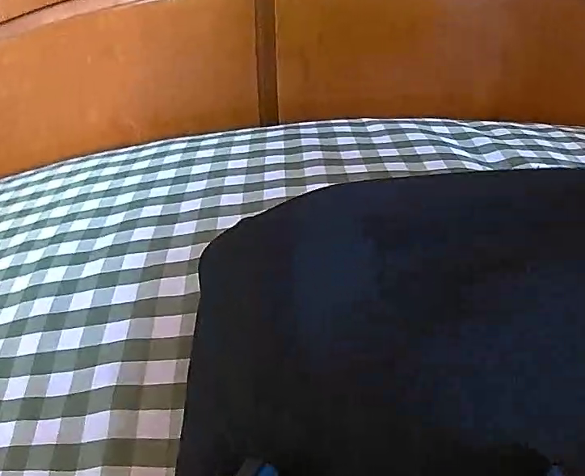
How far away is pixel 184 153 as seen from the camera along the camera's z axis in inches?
15.72

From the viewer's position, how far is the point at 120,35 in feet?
1.37

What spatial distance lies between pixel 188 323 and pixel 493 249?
14.1 cm

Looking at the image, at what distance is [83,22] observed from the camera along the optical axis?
1.331 feet

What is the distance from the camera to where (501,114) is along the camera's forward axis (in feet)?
1.54

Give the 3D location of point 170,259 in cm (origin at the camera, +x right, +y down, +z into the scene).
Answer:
(-6.9, 1.0, 27.5)

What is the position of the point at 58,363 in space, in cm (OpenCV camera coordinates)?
(-11.8, 5.4, 22.0)

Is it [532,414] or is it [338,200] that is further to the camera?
[338,200]

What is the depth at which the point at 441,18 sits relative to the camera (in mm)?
420

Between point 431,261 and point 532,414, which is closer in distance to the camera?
point 532,414

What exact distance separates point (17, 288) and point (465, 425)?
0.27m

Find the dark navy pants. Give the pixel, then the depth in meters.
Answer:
(503, 351), 0.139 meters

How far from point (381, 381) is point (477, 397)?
0.094 ft

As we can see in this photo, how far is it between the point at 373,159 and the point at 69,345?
0.24 metres

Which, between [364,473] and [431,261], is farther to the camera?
[431,261]

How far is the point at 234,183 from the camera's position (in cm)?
34.1

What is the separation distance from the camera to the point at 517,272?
15.9 centimetres

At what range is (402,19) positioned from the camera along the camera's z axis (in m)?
0.42
